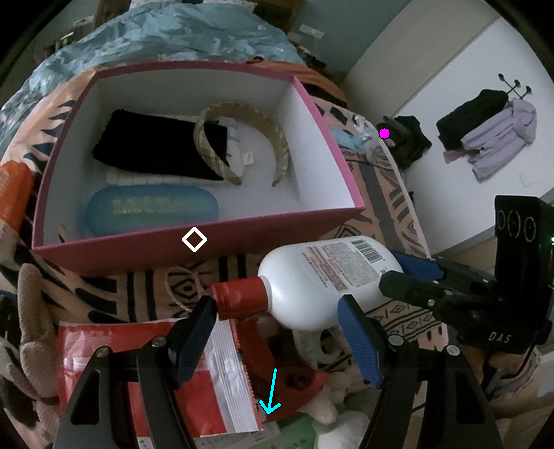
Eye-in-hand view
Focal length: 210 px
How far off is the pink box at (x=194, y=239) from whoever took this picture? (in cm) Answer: Roughly 14.8 cm.
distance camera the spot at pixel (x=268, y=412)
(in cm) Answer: Roughly 13.1 cm.
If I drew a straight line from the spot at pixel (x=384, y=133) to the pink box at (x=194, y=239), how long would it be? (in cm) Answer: Roughly 148.7 cm.
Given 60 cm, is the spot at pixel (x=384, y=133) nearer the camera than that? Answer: No.
